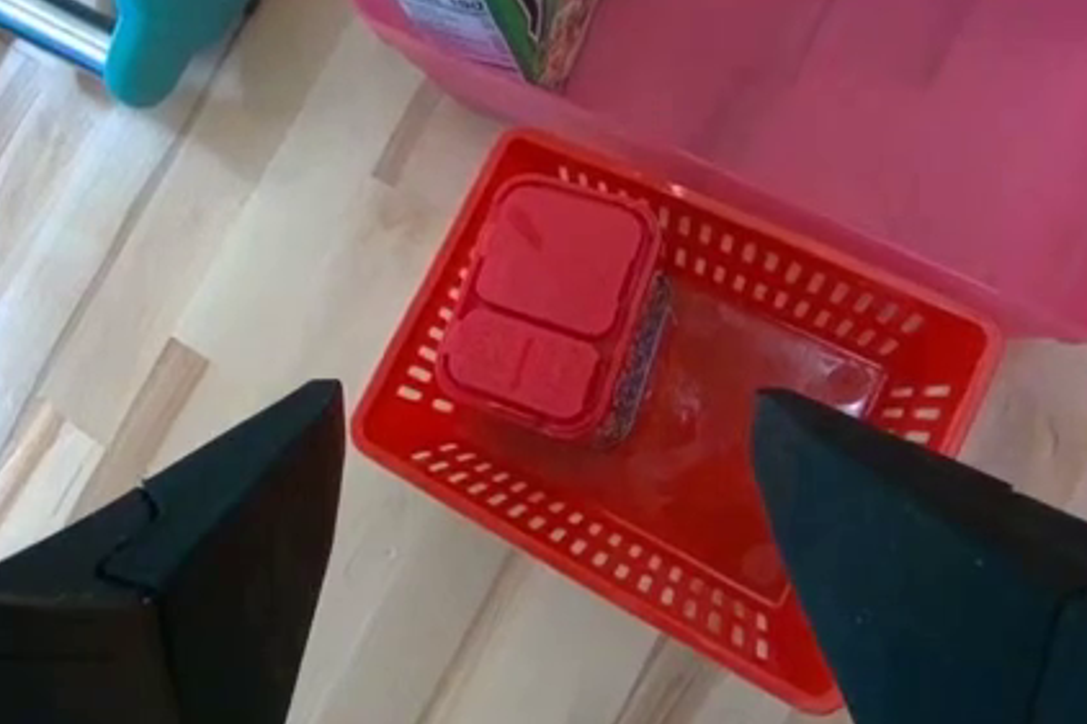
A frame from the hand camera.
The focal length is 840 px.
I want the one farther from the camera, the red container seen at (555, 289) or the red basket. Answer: The red basket
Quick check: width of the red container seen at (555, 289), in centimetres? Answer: 4.7 cm
